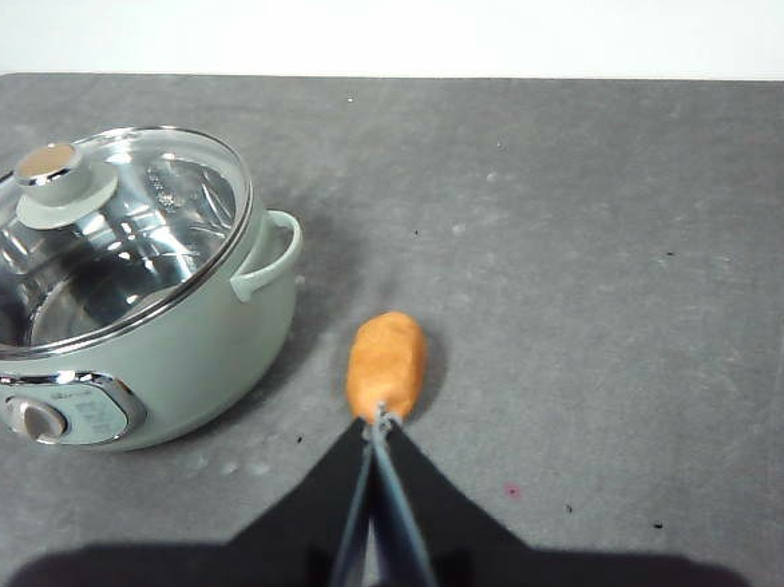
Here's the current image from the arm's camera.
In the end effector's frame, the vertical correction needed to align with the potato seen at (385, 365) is 11 cm down.
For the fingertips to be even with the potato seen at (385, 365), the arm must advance 26 cm.
